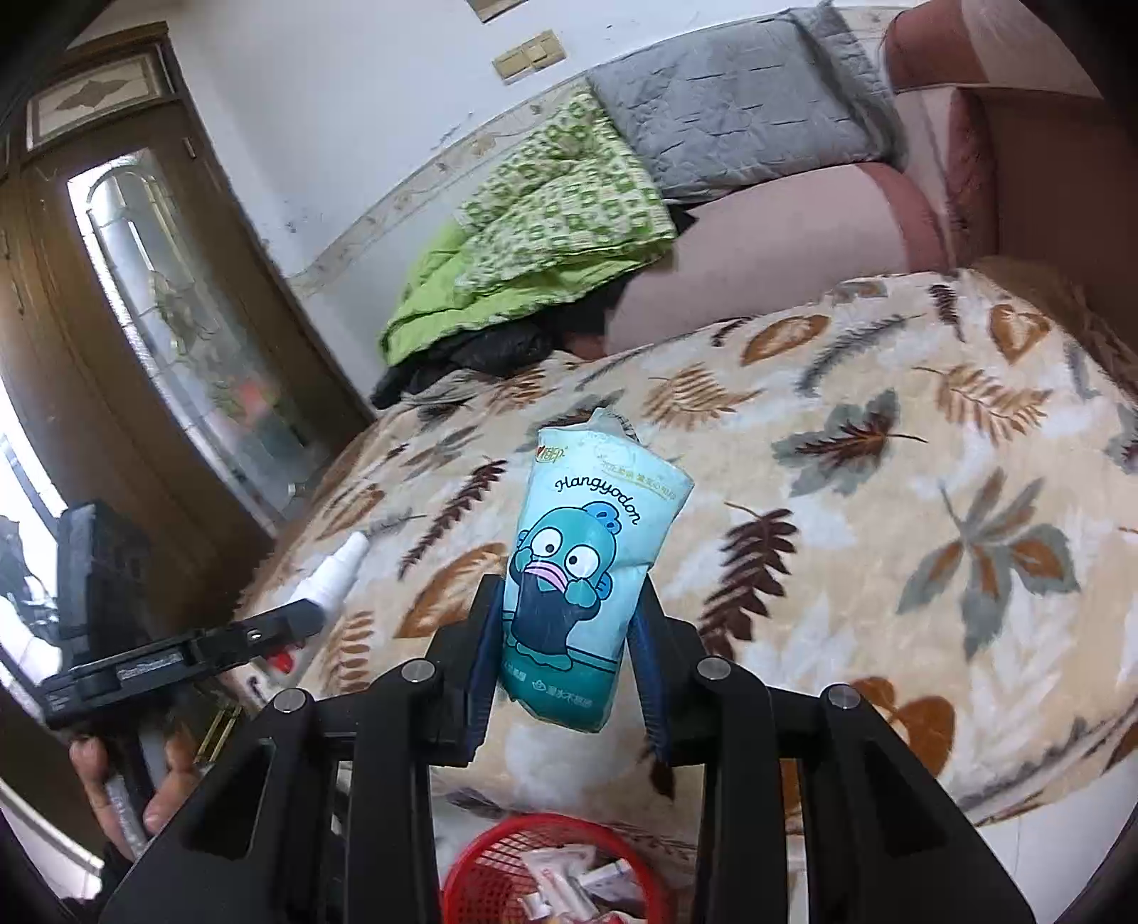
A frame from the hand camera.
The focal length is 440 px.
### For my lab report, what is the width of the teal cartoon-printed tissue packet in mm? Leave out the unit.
33

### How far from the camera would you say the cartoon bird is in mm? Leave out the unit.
102

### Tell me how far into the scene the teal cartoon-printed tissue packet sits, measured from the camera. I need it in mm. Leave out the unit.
109

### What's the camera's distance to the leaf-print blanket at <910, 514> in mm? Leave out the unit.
257

